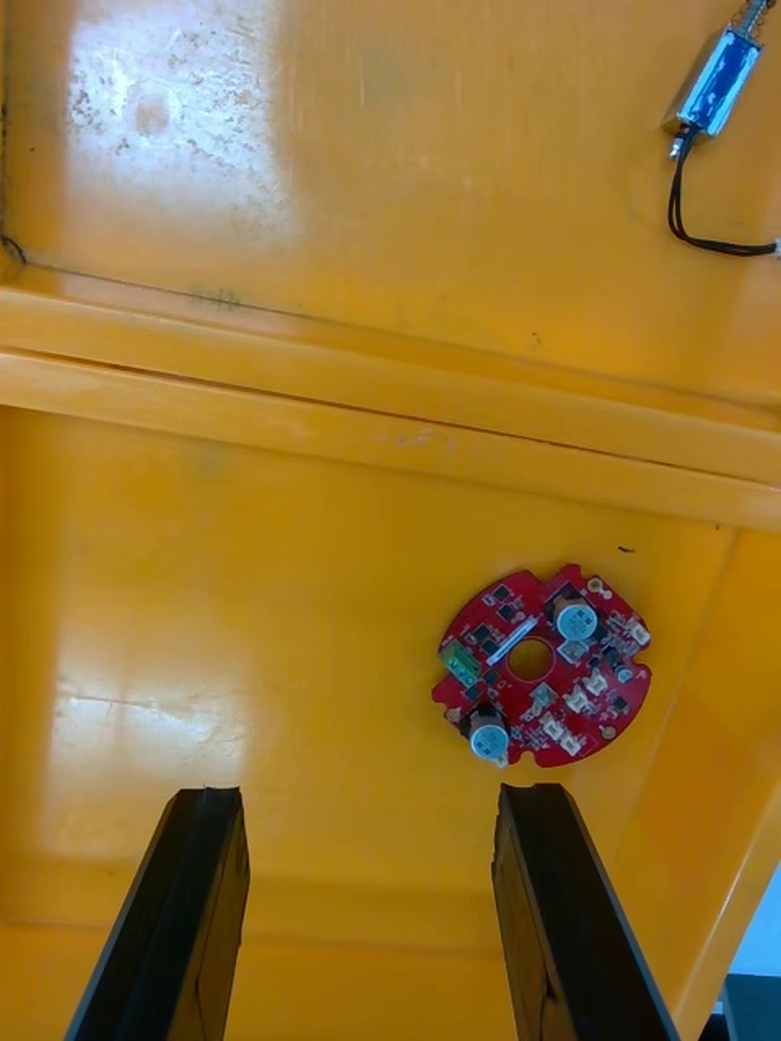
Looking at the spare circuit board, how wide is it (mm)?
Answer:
89
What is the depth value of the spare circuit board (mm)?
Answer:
276
